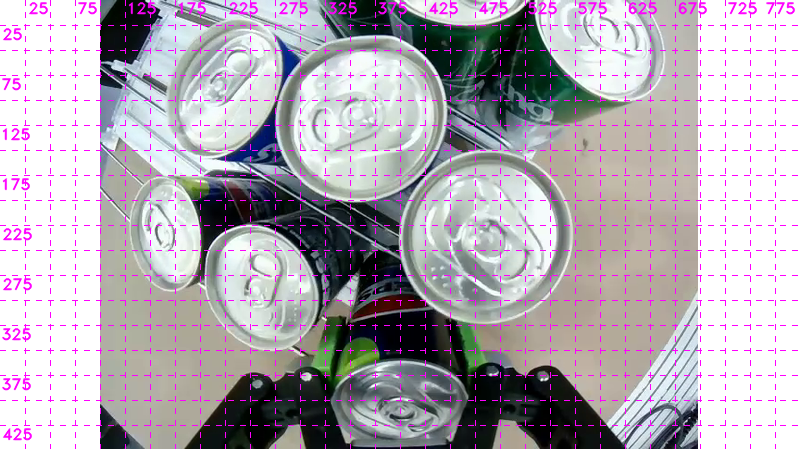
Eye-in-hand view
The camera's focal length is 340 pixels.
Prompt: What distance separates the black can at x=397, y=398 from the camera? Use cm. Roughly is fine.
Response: approx. 10 cm

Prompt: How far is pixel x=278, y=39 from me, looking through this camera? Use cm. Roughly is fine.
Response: approx. 10 cm

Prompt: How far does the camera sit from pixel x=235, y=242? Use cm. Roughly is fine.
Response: approx. 12 cm

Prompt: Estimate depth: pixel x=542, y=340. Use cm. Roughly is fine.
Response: approx. 24 cm

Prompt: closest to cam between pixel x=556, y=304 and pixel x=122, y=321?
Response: pixel x=556, y=304

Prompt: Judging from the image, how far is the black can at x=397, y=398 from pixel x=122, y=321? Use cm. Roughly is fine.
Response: approx. 38 cm

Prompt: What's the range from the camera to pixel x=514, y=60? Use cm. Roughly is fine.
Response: approx. 11 cm

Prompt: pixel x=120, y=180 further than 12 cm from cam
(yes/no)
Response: yes

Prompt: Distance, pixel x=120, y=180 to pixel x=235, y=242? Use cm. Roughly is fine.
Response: approx. 28 cm

